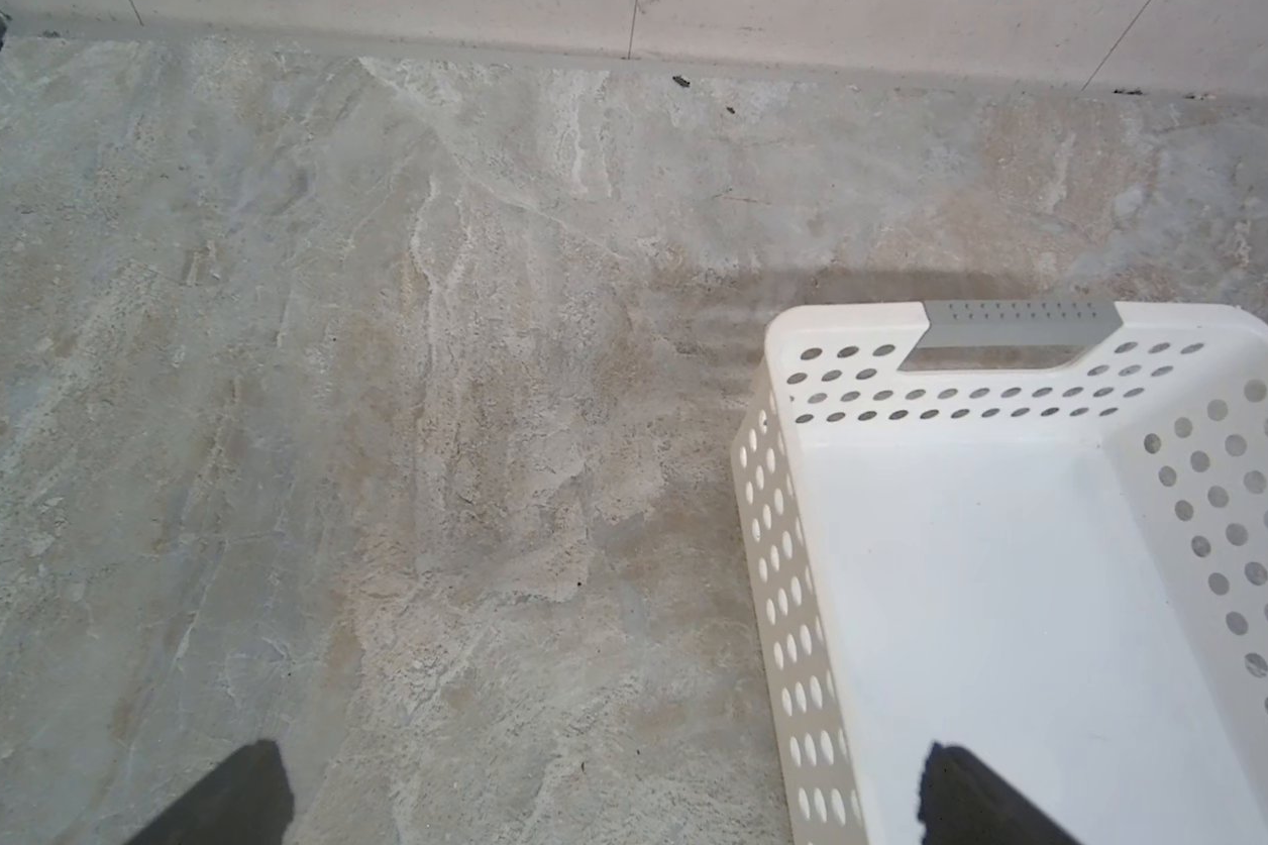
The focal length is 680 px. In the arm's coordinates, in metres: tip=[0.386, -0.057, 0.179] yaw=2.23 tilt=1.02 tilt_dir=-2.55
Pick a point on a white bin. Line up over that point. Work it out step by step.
White bin: at (1082, 568)
Spot straight below the gripper: (570, 774)
Error right in the image ≈ 0.218 m
Error up in the image ≈ 0.073 m
Image right, in the arm's axes = (cos(yaw), sin(yaw)) = (cos(2.23), sin(2.23)) = (-0.612, 0.790)
Image up, in the arm's axes = (-sin(yaw), cos(yaw)) = (-0.790, -0.612)
Move = error right × image right + error up × image up = 0.218 × (-0.612, 0.790) + 0.073 × (-0.790, -0.612) = (-0.191, 0.128) m
Goal = tip + move = (0.386, -0.057) + (-0.191, 0.128) = (0.195, 0.071) m
Length of the move = √((-0.191)² + 0.128²) = 0.230 m
Lined up before the move (within 0.02 m)? 0.230 ≥ 0.02, so no
